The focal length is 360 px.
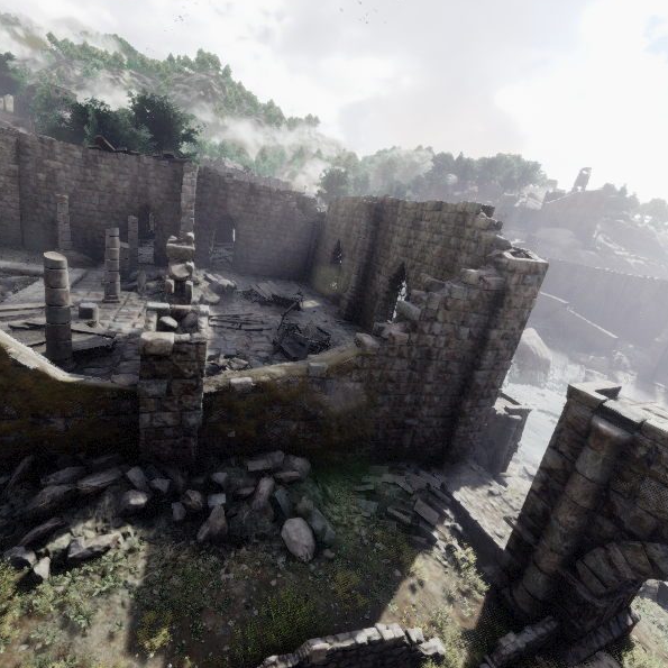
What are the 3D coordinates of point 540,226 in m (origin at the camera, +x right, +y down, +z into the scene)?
(44.84, -23.45, 77.60)

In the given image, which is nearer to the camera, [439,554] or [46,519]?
[46,519]

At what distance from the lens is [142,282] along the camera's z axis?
18914 mm

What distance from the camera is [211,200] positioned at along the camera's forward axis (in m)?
25.1

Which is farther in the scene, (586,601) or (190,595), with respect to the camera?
(586,601)

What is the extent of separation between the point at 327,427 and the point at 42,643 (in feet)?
22.9

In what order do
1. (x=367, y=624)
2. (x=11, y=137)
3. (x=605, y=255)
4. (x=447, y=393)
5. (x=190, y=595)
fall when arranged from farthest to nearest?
1. (x=605, y=255)
2. (x=11, y=137)
3. (x=447, y=393)
4. (x=367, y=624)
5. (x=190, y=595)

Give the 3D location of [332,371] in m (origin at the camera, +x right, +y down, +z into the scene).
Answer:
(-0.03, 1.04, 10.18)

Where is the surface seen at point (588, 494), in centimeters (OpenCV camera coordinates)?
(518, 326, 734)

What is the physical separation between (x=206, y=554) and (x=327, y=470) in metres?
4.45

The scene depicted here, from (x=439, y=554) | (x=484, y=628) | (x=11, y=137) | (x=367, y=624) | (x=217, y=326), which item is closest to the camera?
(x=367, y=624)

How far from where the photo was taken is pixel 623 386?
31550 millimetres

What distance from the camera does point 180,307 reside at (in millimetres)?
8887

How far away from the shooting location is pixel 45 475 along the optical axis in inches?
317

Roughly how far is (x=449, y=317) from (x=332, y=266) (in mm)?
15231

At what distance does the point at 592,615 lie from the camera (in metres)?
7.74

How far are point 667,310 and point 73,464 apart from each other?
5249 cm

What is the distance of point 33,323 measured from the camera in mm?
11675

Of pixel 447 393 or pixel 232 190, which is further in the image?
pixel 232 190

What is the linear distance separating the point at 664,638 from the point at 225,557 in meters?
11.9

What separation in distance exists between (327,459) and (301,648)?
5.46 meters

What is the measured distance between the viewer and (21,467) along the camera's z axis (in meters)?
7.89

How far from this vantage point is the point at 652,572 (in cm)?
648
